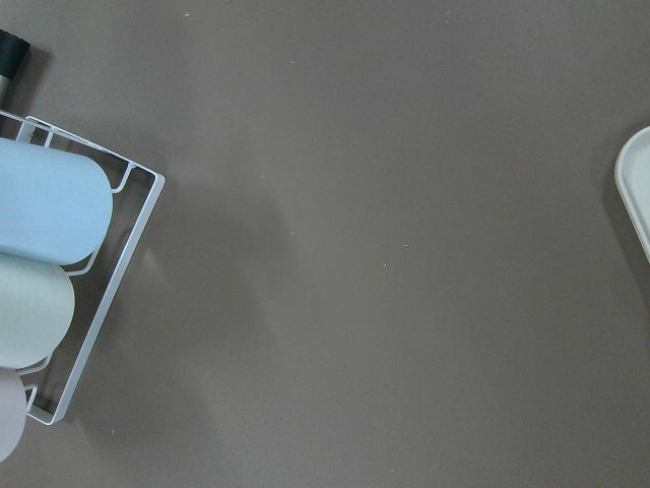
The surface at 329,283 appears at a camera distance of 373 mm.
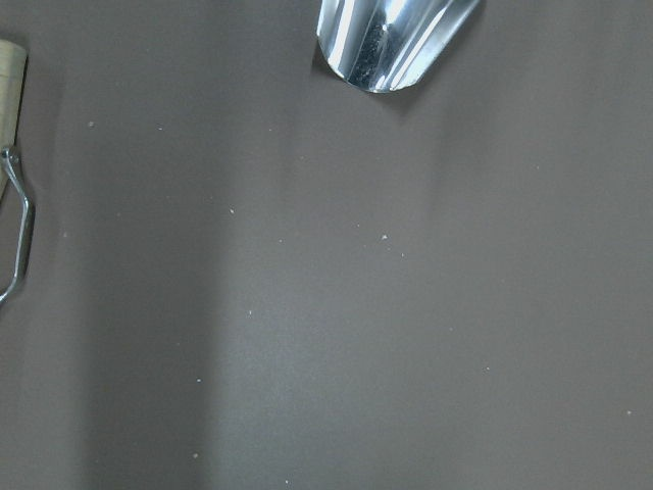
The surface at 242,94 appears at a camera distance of 301 mm.
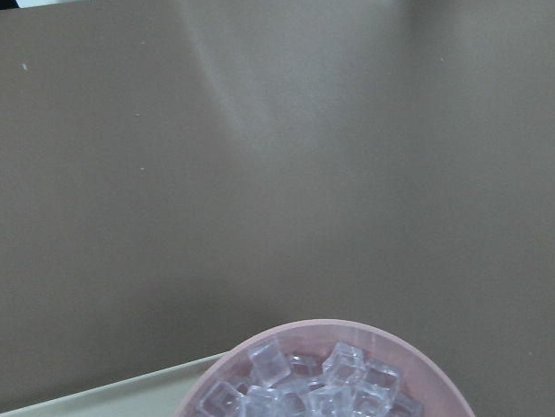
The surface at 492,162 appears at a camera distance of 446 mm.
